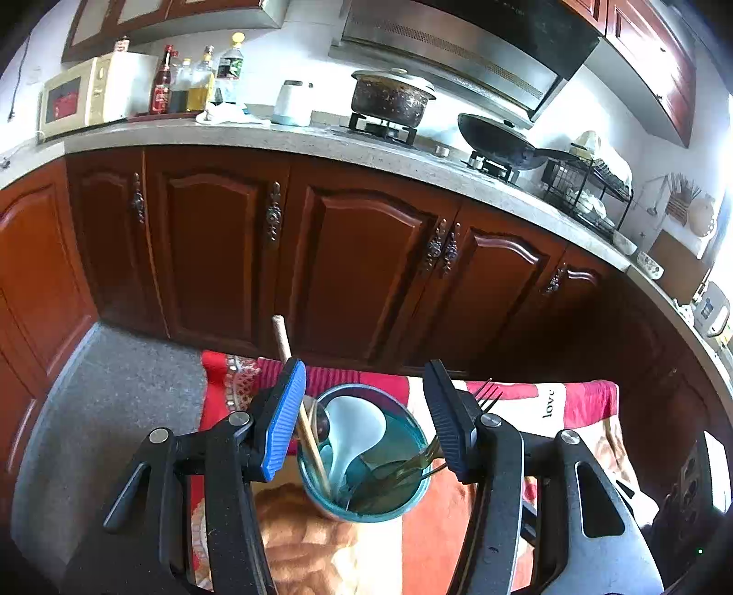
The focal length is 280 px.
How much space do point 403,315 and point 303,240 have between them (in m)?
0.366

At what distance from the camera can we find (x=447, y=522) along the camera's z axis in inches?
10.43

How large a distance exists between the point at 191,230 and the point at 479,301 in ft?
2.780

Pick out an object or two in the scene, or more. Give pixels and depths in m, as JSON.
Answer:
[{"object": "blue cup", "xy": [367, 511], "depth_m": 0.185}, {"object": "wooden stick", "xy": [308, 437], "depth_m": 0.175}]

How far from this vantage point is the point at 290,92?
0.572 meters

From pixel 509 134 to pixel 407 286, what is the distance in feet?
1.835

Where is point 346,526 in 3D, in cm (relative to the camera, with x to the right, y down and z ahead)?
(-1.8, 26.1, 24.6)

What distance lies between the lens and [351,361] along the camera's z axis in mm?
957

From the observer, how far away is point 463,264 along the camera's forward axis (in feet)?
2.384

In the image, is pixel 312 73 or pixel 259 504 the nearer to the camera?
pixel 259 504

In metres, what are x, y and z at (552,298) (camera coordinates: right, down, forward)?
(0.653, -0.003, 0.811)

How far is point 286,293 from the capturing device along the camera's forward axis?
0.767 metres

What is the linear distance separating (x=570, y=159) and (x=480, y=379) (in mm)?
889

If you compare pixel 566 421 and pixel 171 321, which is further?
pixel 171 321

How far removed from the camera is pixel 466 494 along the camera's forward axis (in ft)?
0.987

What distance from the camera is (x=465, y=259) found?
0.718 metres

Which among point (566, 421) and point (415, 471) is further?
point (566, 421)

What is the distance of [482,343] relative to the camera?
3.057ft
